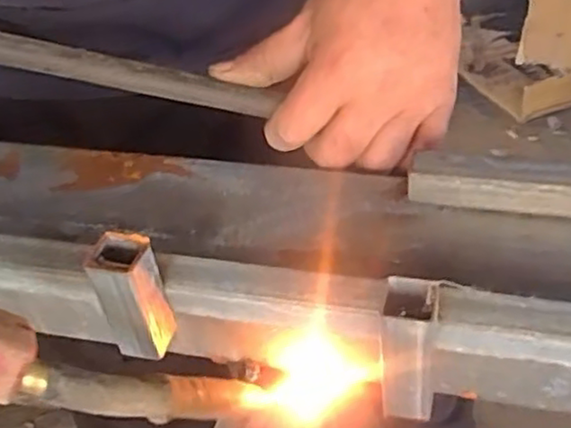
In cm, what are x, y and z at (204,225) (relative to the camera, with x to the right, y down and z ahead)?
(-4.0, 0.6, 34.3)

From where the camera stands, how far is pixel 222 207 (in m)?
0.350

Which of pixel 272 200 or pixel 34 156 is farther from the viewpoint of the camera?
pixel 34 156

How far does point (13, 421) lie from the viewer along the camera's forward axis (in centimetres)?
118.9

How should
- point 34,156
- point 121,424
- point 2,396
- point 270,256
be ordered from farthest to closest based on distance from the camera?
point 121,424
point 34,156
point 270,256
point 2,396

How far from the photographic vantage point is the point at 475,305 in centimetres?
27.3

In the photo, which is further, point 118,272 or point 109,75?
point 109,75

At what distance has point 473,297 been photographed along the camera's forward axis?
0.277 meters

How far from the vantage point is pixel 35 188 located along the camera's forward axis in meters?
0.378

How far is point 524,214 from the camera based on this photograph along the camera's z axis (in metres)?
0.321

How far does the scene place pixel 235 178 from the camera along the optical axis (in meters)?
0.366

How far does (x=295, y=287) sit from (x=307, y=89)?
0.369 feet

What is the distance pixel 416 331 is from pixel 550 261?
0.094 m

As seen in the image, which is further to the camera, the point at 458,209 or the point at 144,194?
the point at 144,194

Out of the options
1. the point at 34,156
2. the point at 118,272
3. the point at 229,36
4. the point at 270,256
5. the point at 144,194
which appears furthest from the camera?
the point at 229,36

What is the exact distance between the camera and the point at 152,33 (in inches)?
18.88

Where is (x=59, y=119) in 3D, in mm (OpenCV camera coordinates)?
(-162, -68, 508)

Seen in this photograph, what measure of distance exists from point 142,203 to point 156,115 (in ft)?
0.543

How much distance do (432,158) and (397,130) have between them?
39 millimetres

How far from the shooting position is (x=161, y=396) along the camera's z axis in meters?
0.274

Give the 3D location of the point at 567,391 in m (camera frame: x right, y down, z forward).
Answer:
(0.135, 0.085, 0.313)

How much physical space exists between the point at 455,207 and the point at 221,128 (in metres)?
0.224
